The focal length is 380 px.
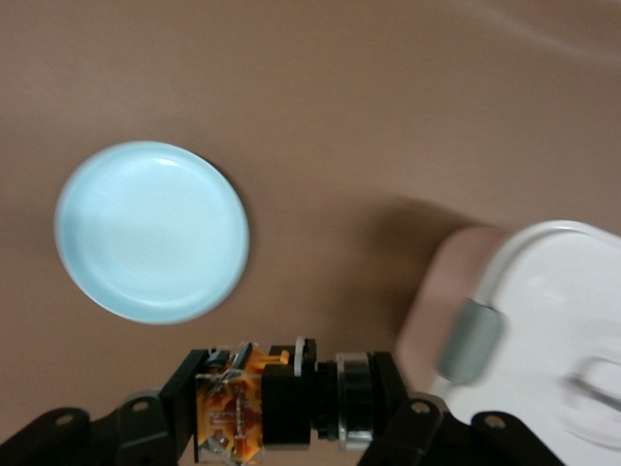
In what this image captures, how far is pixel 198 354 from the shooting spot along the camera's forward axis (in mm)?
149

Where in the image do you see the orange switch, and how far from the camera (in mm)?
[244, 402], 131 mm

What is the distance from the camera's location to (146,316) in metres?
0.396

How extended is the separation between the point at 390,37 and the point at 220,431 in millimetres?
392

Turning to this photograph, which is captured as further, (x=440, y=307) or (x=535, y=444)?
(x=440, y=307)

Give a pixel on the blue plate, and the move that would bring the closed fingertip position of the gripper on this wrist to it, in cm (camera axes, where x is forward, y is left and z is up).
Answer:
[150, 232], offset (22.5, 15.9, 6.7)

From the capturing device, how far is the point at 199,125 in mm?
382

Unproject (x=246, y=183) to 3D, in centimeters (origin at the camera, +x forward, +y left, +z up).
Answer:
(39.7, 7.0, 5.7)

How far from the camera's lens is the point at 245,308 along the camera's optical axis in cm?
42.1

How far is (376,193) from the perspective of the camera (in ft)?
1.360

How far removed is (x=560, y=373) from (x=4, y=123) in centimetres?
55.0

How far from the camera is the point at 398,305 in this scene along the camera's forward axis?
1.444 ft

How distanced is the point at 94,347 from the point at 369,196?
344 millimetres

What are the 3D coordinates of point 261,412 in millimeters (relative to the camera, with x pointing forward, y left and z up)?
(129, 18, -60)

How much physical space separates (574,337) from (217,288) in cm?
32.8

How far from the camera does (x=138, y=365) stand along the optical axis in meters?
0.418

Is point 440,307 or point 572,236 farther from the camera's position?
point 440,307

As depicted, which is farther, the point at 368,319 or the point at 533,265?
the point at 368,319

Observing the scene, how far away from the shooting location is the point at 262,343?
43.0 cm
